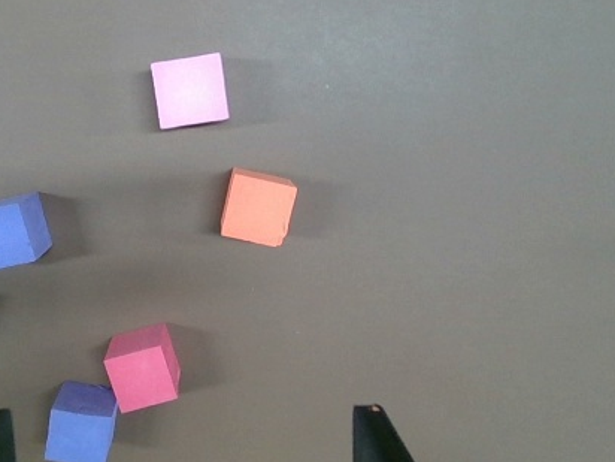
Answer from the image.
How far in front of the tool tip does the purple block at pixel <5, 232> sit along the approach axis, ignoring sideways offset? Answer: 380 millimetres
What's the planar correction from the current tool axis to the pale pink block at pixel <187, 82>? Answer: Left 17 millimetres, then up 126 millimetres
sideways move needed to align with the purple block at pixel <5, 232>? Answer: Left 190 millimetres
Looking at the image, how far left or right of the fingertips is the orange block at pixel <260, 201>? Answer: Right 49 millimetres
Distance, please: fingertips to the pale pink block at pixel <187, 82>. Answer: 391 millimetres
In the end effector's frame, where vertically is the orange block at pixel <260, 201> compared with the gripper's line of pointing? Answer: Up 20 millimetres
